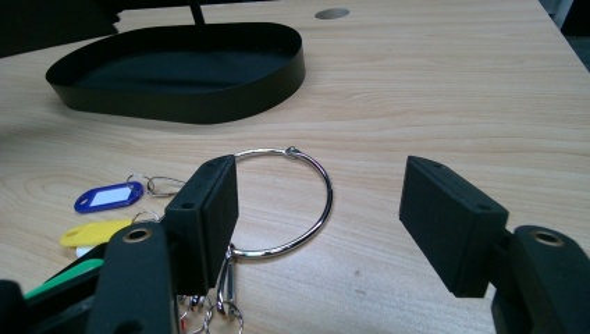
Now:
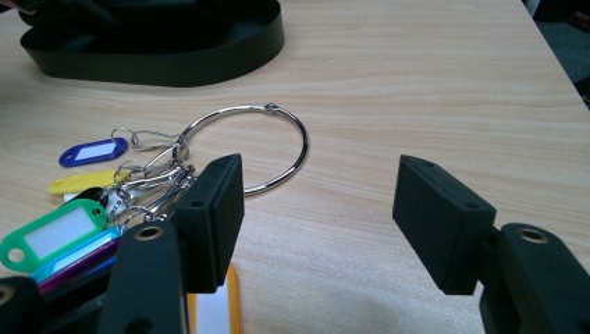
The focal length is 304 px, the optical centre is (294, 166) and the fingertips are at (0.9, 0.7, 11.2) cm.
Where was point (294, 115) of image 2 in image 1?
[317, 160]
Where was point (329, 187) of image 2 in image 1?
[356, 250]
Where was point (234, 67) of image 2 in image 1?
[254, 103]
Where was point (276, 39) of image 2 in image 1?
[297, 74]
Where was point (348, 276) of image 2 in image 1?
out of view
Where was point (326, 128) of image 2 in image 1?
[351, 177]
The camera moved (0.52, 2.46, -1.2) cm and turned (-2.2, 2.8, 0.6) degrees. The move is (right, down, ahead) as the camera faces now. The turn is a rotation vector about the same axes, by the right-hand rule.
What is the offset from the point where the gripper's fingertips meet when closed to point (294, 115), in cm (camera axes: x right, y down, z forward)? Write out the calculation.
Same point in image 1: (317, 160)
Lens distortion: small
With the camera's turn undone = (317, 160) rotated by (2.2, -2.8, -0.6) degrees = (302, 148)
Shift in y = 148 - 115 = 33 px
Pixels from centre = 148 - 166 = -18 px
Depth = (focal length * move down - pixels from centre * move ahead) / shift = (304 * 2.46 - (-18) * (-1.2)) / 33 = (747.84 - 21.6) / 33 = 726.24 / 33 = 22.0 cm
Right of the camera = (x - centre x) * depth / focal length = (294 - 294) * 22.0 / 304 = 0.0 cm
Down from the camera = (y - centre y) * depth / focal length = (115 - 166) * 22.0 / 304 = -3.7 cm
From the fingertips = (right, down, depth) - fingertips = (0.0, -3.7, 22.0) - (0.9, 0.7, 11.2) = (-0.9, -4.4, 10.8) cm
If I closed now, would that point be between the fingertips? no
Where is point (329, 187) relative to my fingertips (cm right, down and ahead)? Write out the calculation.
Same point in image 1: (356, 250)
Lens distortion: small
With the camera's turn undone = (356, 250) rotated by (2.2, -2.8, -0.6) degrees = (341, 236)
Shift in y = 236 - 187 = 49 px
Pixels from centre = 236 - 166 = 70 px
Depth = (focal length * move down - pixels from centre * move ahead) / shift = (304 * 2.46 - 70 * (-1.2)) / 49 = (747.84 - (-84)) / 49 = 831.84 / 49 = 17.0 cm
Right of the camera = (x - centre x) * depth / focal length = (329 - 294) * 17.0 / 304 = 2.0 cm
Down from the camera = (y - centre y) * depth / focal length = (187 - 166) * 17.0 / 304 = 1.2 cm
From the fingertips = (right, down, depth) - fingertips = (2.0, 1.2, 17.0) - (0.9, 0.7, 11.2) = (1.1, 0.5, 5.8) cm
If I closed now, would that point be between the fingertips? no
